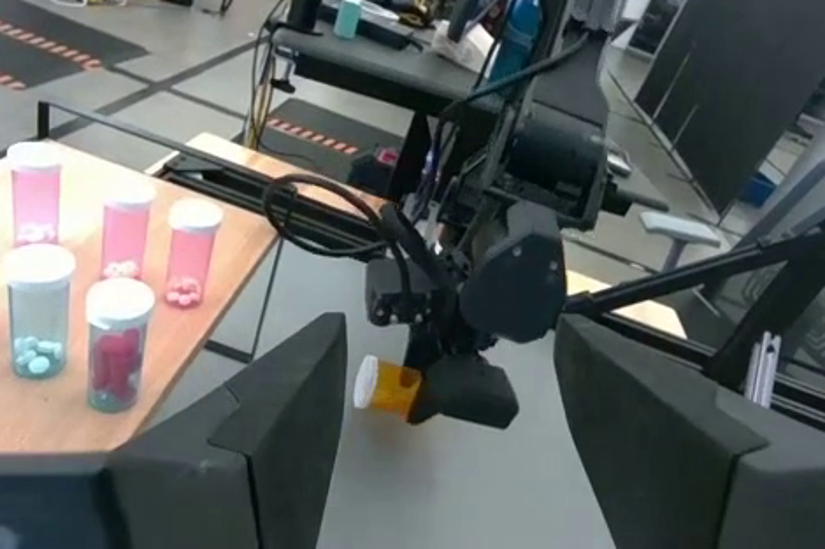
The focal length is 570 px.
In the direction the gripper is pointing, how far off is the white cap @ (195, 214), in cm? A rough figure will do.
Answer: Roughly 20cm.
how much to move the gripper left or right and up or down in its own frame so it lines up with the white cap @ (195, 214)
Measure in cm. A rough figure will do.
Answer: 13cm to the left, then 4cm down.
